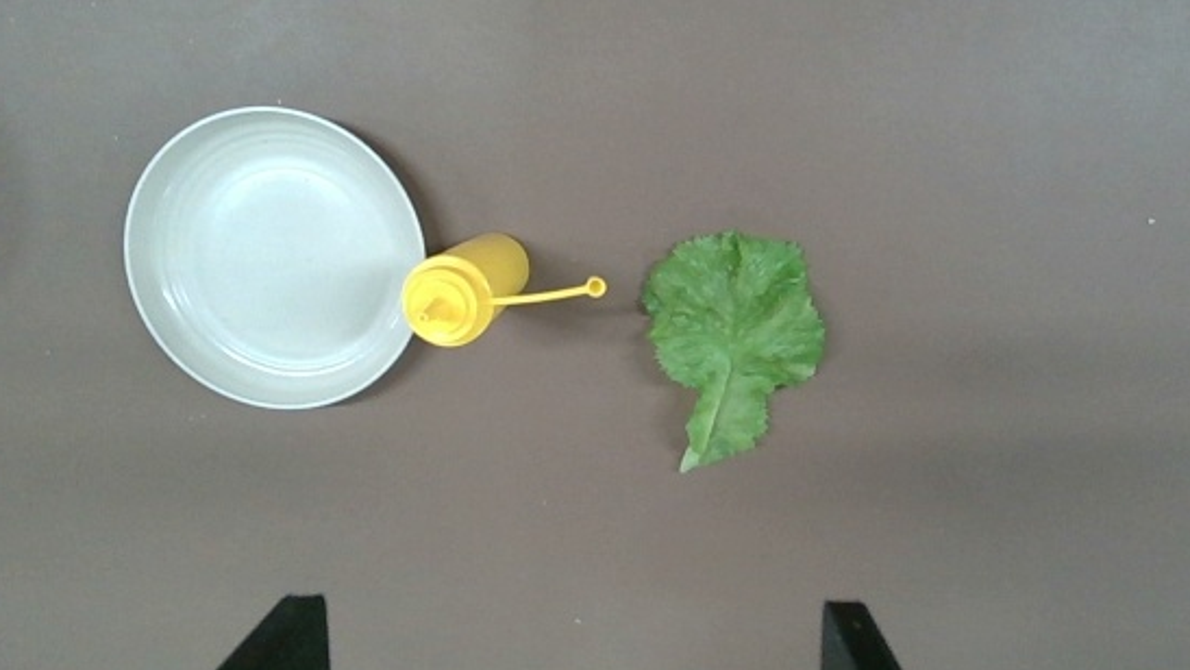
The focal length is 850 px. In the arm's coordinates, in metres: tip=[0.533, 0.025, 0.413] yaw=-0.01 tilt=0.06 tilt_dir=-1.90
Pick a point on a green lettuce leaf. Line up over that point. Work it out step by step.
Green lettuce leaf: pixel (736, 333)
Spot straight below the gripper: (627, 298)
Offset right in the image: about 0.073 m
Offset up in the image: about -0.021 m
Image right, in the arm's axes = (cos(yaw), sin(yaw)) = (cos(-0.01), sin(-0.01)) = (1.000, -0.010)
Image up, in the arm's axes = (-sin(yaw), cos(yaw)) = (0.010, 1.000)
Move = offset right * image right + offset up * image up = 0.073 * (1.000, -0.010) + (-0.021) * (0.010, 1.000) = (0.073, -0.022) m
Goal = tip + move = (0.533, 0.025) + (0.073, -0.022) = (0.606, 0.003) m
Length of the move = sqrt(0.073^2 + (-0.022)^2) = 0.076 m
Lined up already (within 0.02 m)? 0.076 >= 0.02, so no
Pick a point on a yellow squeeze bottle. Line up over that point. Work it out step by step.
Yellow squeeze bottle: pixel (455, 290)
Spot straight below the gripper: (627, 298)
Offset right in the image: about -0.081 m
Offset up in the image: about 0.028 m
Image right, in the arm's axes = (cos(yaw), sin(yaw)) = (cos(-0.01), sin(-0.01)) = (1.000, -0.010)
Image up, in the arm's axes = (-sin(yaw), cos(yaw)) = (0.010, 1.000)
Move = offset right * image right + offset up * image up = -0.081 * (1.000, -0.010) + 0.028 * (0.010, 1.000) = (-0.081, 0.029) m
Goal = tip + move = (0.533, 0.025) + (-0.081, 0.029) = (0.452, 0.054) m
Length of the move = sqrt((-0.081)^2 + 0.029^2) = 0.086 m
Lined up already (within 0.02 m)? 0.086 >= 0.02, so no
